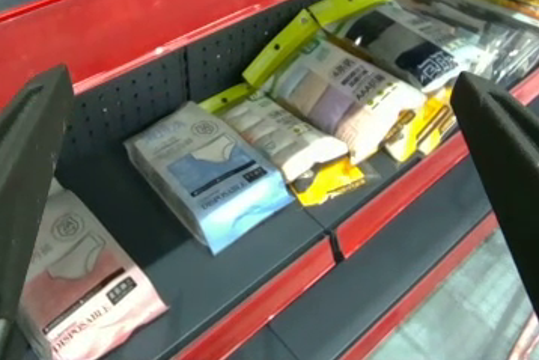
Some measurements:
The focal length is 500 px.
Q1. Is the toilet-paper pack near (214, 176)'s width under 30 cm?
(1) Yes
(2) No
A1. 1

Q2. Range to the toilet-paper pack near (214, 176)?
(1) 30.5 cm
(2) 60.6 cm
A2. 2

